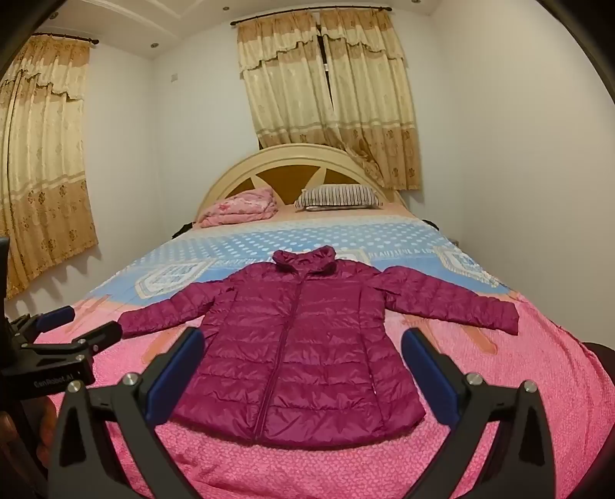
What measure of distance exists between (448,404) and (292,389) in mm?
274

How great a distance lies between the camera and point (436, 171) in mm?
1724

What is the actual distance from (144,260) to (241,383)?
1102mm

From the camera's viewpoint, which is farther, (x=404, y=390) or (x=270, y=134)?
(x=270, y=134)

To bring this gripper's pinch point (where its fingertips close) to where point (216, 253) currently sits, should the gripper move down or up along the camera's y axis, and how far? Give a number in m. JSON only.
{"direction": "up", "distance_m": 0.073}

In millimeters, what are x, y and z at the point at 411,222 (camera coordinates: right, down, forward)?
(624, -215, 1203)

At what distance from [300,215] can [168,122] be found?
181.0cm

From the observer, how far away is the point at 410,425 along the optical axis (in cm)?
21.0

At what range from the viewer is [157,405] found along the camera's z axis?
6.3 centimetres

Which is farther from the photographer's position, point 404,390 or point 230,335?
point 230,335

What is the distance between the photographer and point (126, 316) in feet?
1.635

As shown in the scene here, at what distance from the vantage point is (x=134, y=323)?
18.82 inches

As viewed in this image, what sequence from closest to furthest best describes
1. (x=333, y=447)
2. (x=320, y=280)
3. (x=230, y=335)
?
(x=333, y=447)
(x=230, y=335)
(x=320, y=280)

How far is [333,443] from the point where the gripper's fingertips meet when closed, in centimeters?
20.5

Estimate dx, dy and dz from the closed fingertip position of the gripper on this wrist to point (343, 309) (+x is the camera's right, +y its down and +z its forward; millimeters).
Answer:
(89, 67, 353)

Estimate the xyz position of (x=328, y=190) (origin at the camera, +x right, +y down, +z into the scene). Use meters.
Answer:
(0.207, -0.522, 1.666)

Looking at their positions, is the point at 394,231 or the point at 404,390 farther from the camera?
the point at 394,231

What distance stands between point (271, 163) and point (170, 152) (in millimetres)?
1144

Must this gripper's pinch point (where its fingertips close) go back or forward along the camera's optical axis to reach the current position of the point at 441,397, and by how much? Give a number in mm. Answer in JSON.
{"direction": "back", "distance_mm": 59}

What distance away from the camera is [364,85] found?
59.11 inches

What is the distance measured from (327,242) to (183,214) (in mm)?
1828

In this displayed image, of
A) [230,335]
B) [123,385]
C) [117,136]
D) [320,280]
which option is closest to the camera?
[123,385]

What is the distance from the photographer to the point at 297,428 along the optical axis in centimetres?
23.6

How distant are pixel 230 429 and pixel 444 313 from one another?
446mm

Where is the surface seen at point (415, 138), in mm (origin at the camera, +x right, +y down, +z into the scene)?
(971, -1037, 1621)

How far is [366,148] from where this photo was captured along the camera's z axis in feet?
5.821

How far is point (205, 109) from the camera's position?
5.884 feet
